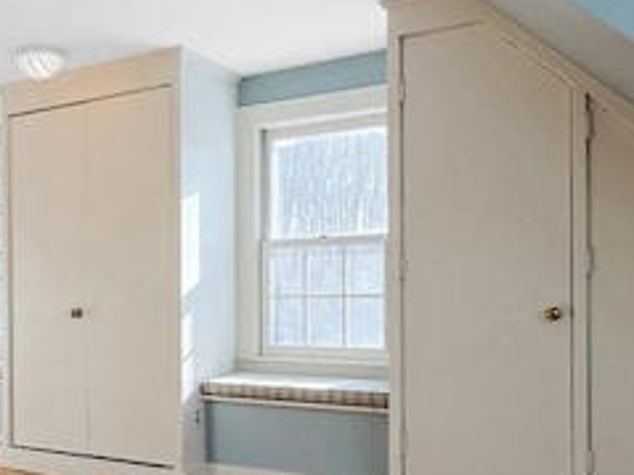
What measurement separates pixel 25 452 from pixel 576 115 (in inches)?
132

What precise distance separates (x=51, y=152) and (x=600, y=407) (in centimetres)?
304

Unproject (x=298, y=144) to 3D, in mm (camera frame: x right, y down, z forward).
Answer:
(-145, -525, 4634)

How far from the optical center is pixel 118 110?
4246mm

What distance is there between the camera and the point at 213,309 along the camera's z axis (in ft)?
14.3

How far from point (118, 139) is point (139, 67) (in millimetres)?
400

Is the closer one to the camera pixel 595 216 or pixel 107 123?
pixel 595 216

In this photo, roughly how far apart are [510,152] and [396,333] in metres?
0.89

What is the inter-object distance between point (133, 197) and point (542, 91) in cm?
199

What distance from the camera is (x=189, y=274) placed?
4.12 m

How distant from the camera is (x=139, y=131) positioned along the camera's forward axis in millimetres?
4194

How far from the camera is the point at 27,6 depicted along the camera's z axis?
336 centimetres

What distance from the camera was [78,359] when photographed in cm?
424

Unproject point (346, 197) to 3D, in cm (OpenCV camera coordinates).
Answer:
(12, -21, 449)

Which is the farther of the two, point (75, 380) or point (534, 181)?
point (75, 380)

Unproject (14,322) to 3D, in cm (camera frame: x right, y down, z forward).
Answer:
(-183, 51, 443)

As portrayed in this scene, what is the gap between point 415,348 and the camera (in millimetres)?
3655

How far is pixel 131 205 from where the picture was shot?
4.18 metres

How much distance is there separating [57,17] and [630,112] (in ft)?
7.91

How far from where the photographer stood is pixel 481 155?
3625 mm

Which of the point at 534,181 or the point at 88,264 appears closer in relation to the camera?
the point at 534,181
